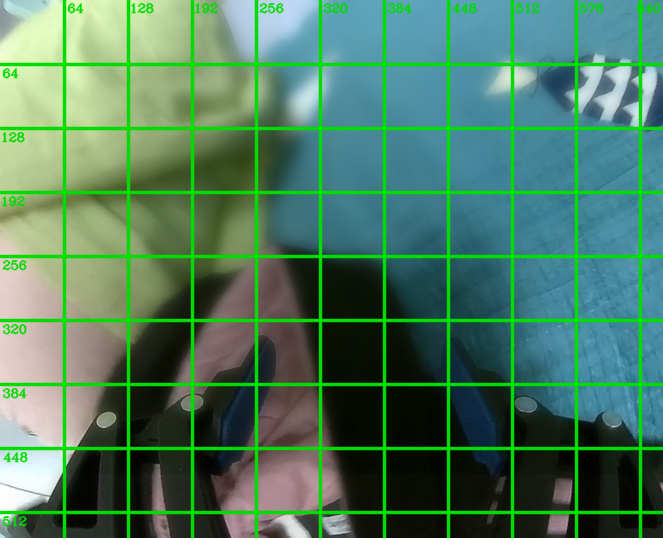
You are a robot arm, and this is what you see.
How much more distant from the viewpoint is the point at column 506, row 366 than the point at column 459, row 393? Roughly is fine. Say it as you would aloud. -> Three centimetres.
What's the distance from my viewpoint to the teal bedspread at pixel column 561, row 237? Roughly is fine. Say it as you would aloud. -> Eleven centimetres.
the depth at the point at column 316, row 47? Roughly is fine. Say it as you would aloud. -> Thirty centimetres.
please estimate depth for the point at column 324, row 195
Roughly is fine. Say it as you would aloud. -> Twenty-one centimetres.
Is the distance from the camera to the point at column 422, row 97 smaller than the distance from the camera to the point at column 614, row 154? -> No.
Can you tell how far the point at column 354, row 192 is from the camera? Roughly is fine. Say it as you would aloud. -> Twenty centimetres.
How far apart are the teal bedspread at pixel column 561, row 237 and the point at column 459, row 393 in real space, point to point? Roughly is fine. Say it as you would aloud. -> Eight centimetres.
